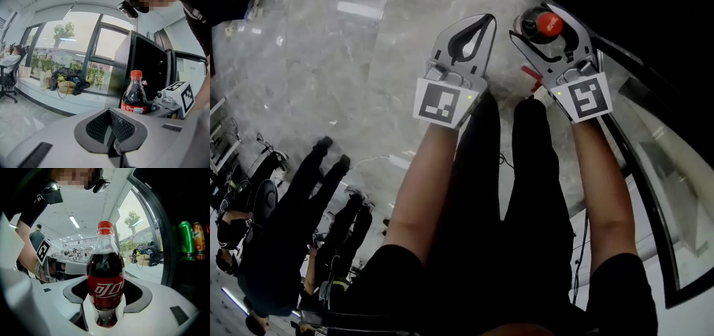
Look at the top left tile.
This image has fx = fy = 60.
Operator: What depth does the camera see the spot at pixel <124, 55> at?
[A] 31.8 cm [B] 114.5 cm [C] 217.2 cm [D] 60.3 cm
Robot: A
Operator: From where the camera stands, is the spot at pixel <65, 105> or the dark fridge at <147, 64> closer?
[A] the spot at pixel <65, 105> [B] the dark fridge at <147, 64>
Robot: B
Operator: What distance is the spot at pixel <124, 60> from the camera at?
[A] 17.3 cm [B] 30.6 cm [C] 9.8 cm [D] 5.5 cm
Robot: B
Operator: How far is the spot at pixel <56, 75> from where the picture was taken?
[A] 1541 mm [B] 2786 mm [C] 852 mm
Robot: C
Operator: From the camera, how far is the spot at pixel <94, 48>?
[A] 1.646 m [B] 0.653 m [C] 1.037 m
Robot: C
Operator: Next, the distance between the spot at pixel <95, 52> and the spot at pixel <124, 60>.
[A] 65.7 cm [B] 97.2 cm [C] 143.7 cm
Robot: B
